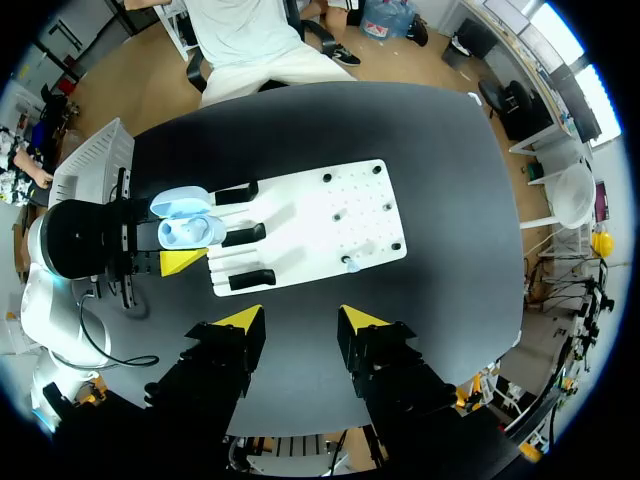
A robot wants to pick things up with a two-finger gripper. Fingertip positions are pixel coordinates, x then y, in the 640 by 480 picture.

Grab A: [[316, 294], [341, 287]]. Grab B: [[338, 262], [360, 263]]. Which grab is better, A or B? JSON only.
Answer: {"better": "B", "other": "misses"}

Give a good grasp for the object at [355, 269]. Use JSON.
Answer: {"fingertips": [[336, 265], [361, 260]]}

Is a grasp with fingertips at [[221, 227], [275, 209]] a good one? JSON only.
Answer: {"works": false, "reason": "misses"}

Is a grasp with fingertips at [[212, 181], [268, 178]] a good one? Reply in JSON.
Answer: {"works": false, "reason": "slips"}

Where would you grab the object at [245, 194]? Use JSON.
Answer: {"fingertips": [[238, 183], [241, 211]]}

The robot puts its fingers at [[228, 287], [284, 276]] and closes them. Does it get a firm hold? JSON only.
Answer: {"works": true}

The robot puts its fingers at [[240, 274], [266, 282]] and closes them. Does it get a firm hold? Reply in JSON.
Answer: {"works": false, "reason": "too_narrow"}

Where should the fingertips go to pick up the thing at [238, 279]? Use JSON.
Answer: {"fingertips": [[251, 263], [257, 292]]}

